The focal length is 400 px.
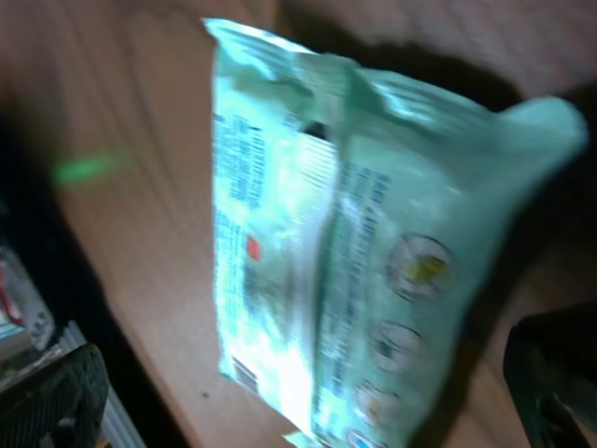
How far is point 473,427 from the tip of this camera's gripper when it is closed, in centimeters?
5.4

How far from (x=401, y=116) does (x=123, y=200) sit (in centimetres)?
15.8

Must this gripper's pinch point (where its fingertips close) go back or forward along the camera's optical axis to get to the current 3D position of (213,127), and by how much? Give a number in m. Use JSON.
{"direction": "forward", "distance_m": 0.043}

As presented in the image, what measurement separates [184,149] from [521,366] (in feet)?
0.414

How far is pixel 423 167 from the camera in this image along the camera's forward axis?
71mm

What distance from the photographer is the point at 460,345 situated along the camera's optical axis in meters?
0.104

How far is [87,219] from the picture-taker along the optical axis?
22.9cm

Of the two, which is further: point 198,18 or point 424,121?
point 198,18

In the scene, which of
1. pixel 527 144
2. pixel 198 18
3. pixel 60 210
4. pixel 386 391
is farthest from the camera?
pixel 60 210

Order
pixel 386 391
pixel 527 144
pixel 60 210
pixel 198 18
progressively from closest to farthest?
pixel 527 144, pixel 386 391, pixel 198 18, pixel 60 210

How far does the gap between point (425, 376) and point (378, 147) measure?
0.168 feet

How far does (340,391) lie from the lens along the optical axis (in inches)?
3.93

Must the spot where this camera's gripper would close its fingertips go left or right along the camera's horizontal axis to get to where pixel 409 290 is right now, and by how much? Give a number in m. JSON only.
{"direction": "right", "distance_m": 0.022}

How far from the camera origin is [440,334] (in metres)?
0.082

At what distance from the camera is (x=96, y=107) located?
7.22 inches

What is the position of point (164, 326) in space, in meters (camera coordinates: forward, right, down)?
(0.208, -0.069, 0.053)

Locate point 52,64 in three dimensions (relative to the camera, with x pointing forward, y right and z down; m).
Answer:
(0.197, -0.121, -0.079)

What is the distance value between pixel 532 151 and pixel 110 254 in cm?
21.5

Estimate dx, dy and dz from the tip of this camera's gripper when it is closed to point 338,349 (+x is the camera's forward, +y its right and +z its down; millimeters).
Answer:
(0, 10, -5)

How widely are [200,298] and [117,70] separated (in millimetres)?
101

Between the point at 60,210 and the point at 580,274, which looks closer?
the point at 580,274

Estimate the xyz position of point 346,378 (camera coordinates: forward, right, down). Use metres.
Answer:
(0.097, 0.012, 0.037)

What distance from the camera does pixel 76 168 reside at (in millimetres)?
217

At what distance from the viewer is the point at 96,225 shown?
8.80 inches

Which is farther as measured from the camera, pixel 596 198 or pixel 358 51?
pixel 358 51

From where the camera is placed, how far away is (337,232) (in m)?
0.084

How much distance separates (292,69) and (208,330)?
0.431ft
